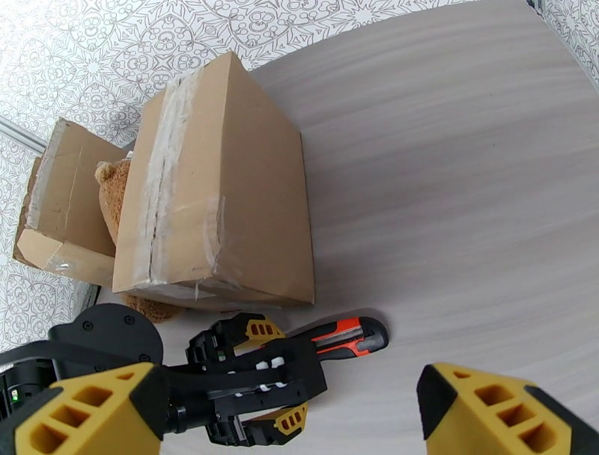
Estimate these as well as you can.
What distance separates point (513,172) from the camera (centimetres)? -> 26.1
I'm trying to tell which is farther from the camera, point (222,114) or point (347,170). -> point (347,170)
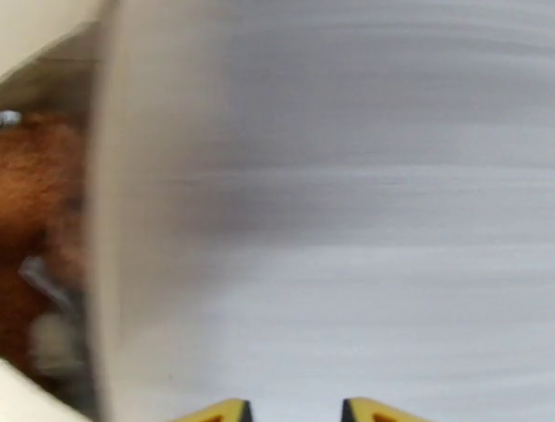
What distance separates point (389,9) from the camera (centimetres)? -> 27.4
I'm trying to tell which is farther from the camera, point (178,136) or point (513,168). -> point (178,136)
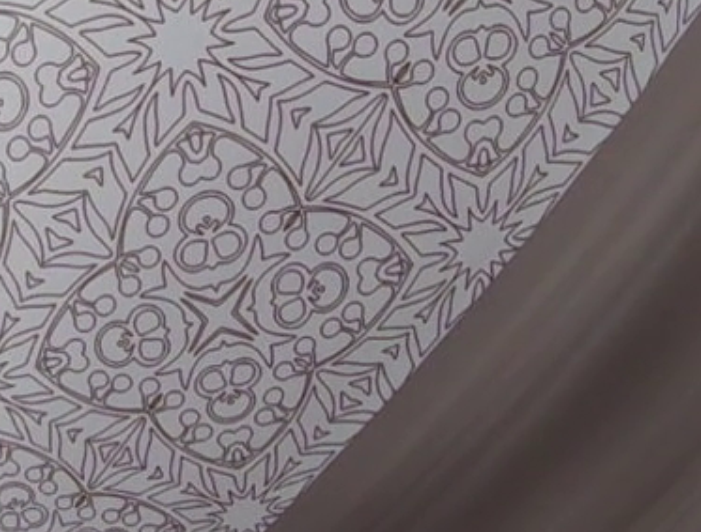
What distance separates point (669,525) from the camera (centimetres)? -> 27.0
I'm trying to tell which is farther from the camera, point (489,382) or point (683,403). -> point (489,382)
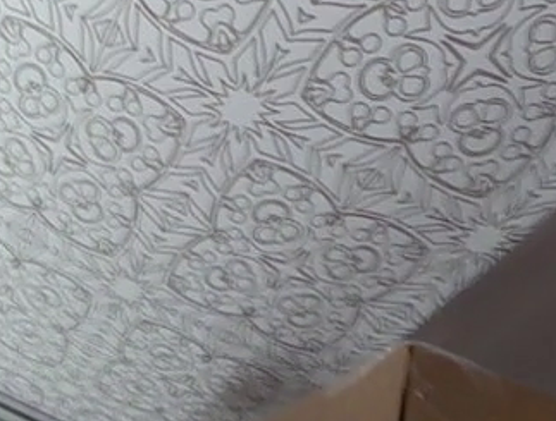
What distance separates point (18,236) from the camera (centimetres)? -> 63.2
I'm trying to tell which is farther from the camera, point (400,26) or point (150,363). -> point (150,363)
